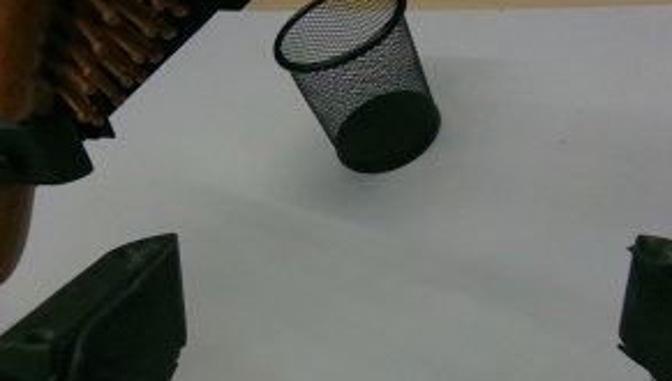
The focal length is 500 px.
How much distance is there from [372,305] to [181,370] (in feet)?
0.436

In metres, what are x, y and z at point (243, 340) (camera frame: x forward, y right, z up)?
(0.314, -0.058, -0.095)

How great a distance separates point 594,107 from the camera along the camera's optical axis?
319mm

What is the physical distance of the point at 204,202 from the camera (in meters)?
0.425

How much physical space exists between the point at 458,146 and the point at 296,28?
0.449ft

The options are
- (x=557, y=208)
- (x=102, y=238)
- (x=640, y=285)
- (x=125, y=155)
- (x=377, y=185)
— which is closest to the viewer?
(x=640, y=285)

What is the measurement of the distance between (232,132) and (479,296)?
0.295 meters

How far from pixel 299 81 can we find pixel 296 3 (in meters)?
0.369

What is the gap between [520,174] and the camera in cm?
30.8

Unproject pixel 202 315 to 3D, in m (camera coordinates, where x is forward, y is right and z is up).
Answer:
(0.343, -0.091, -0.086)

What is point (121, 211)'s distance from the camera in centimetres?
46.7

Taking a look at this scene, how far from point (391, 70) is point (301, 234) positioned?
127 mm

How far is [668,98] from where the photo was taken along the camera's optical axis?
30.0cm

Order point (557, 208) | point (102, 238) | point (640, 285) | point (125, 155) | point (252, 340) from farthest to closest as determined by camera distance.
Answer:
point (125, 155) → point (102, 238) → point (252, 340) → point (557, 208) → point (640, 285)

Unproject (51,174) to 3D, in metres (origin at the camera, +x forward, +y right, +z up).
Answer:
(0.164, -0.090, 0.005)

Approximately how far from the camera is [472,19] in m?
0.440

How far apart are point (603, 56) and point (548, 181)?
11.5 centimetres

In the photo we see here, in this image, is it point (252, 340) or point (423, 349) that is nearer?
point (423, 349)

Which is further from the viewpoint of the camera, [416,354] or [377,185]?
[377,185]

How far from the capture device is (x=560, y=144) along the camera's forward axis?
0.311 metres

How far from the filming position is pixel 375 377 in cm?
26.1

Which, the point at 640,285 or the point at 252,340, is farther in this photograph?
the point at 252,340

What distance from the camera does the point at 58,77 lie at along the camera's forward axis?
0.429 ft
